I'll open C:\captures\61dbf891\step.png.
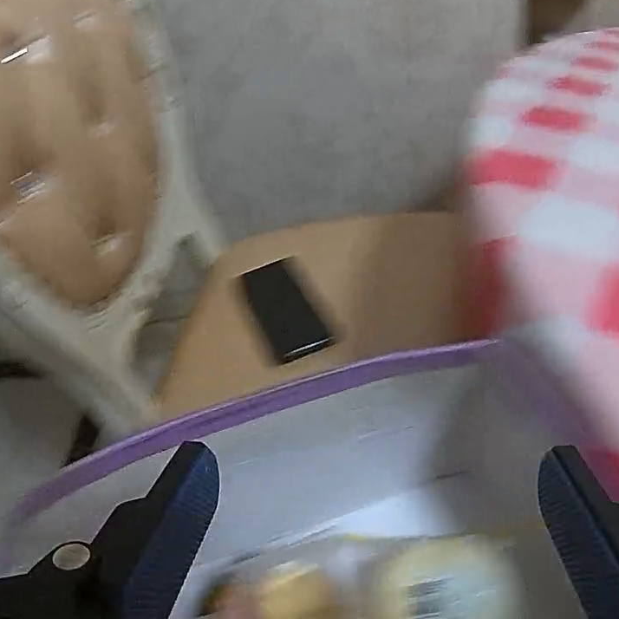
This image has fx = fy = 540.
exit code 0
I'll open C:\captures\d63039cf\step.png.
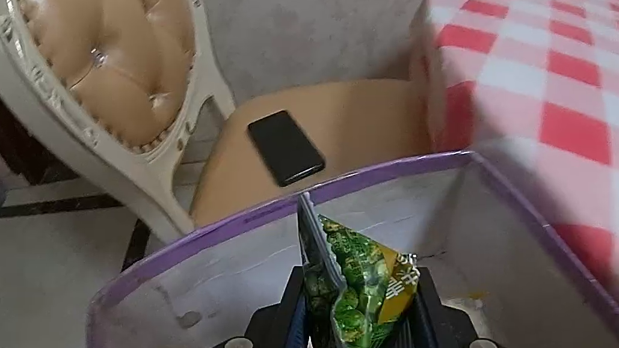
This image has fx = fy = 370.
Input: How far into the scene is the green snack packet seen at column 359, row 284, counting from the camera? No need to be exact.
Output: 10 cm
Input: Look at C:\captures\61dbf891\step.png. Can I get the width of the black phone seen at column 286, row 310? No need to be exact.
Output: 7 cm
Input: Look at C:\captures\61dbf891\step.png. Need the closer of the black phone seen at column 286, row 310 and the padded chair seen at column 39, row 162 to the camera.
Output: The padded chair
